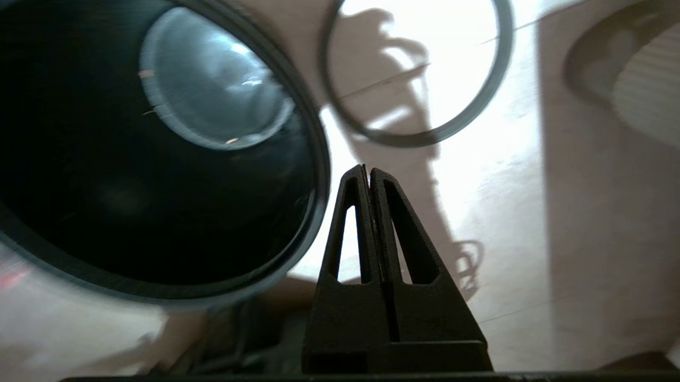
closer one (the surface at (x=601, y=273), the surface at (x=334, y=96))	surface at (x=334, y=96)
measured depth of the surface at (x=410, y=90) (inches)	18.9
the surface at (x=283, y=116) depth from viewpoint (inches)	18.4
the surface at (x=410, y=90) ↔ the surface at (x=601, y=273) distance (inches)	23.2
